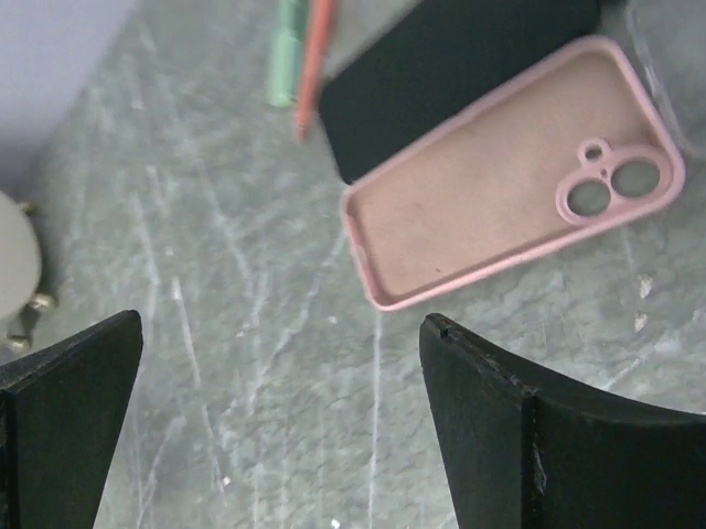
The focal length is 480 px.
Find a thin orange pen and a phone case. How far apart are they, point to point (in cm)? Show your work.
Thin orange pen: at (318, 54), depth ~ 29.7 cm
Phone case: at (460, 209), depth ~ 24.4 cm
Gap across the image ~ 12.5 cm
Depth gap = 29.7 - 24.4 = 5.3 cm
Total distance = sqrt(gap across the image**2 + depth gap**2) = sqrt(12.5**2 + 5.3**2) = 13.6 cm
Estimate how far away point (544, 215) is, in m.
0.22
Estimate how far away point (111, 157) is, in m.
0.51
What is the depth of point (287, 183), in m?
0.33
